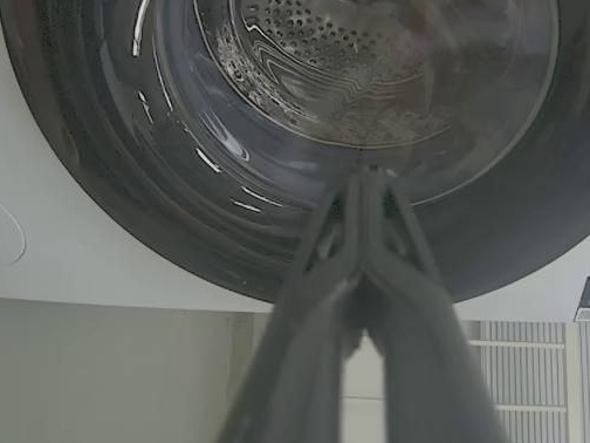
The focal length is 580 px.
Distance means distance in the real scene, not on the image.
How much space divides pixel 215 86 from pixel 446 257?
0.254 m

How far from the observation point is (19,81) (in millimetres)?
458

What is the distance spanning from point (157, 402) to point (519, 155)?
1.096 metres

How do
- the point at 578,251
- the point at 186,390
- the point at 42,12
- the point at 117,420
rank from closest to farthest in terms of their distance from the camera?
the point at 42,12 → the point at 578,251 → the point at 117,420 → the point at 186,390

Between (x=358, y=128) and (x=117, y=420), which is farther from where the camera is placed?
(x=117, y=420)

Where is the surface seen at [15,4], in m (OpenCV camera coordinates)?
(-0.197, -0.154, 0.419)

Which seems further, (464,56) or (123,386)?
(123,386)

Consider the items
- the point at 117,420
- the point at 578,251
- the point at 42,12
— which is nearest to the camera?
the point at 42,12

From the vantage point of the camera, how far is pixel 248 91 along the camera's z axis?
52.8 cm

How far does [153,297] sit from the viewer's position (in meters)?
0.652

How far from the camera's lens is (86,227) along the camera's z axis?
1.970ft

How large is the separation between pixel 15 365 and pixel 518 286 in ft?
2.231

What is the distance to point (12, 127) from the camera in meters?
0.532

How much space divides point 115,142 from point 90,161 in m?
0.028

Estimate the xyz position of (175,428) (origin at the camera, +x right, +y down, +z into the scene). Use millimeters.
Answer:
(-272, 474, 1445)

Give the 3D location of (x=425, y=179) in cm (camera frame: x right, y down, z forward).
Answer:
(11.5, -3.6, 50.6)

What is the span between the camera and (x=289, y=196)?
536 mm

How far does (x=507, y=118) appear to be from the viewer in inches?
17.85

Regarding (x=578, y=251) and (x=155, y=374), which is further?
(x=155, y=374)

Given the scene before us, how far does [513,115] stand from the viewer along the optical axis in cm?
44.8

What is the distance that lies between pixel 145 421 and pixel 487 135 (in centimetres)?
105.3

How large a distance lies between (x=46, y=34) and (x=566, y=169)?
1.338 ft

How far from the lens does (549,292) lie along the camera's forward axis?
0.563 m
